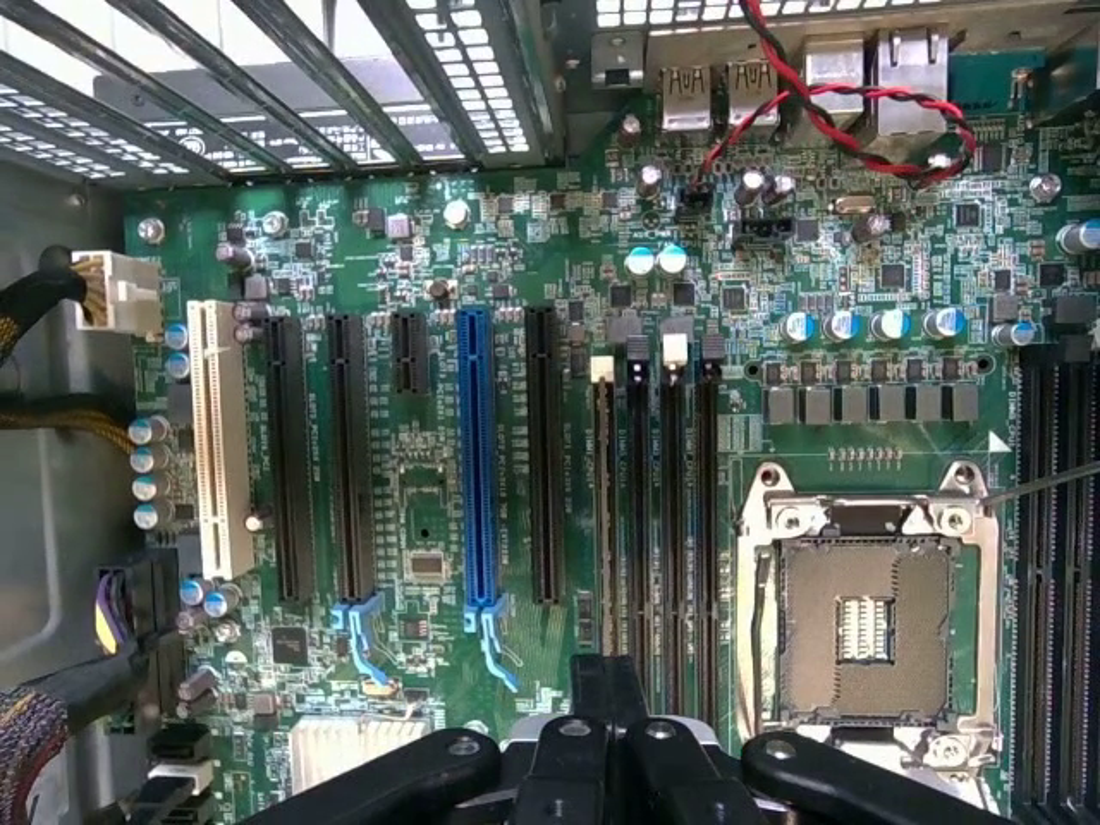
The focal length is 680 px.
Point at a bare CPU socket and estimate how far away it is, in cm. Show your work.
Pixel: (865, 611)
Edges: (866, 540), (866, 722)
Span in pixels = 722 - 540 = 182 px
Actual span ≈ 5.7 cm
Depth = focal length * actual span / span in pixels = 680 * 5.7 / 182 = 21.3 cm
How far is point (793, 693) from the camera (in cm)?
20.7
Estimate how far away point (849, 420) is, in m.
0.196
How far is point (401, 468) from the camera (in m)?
0.216
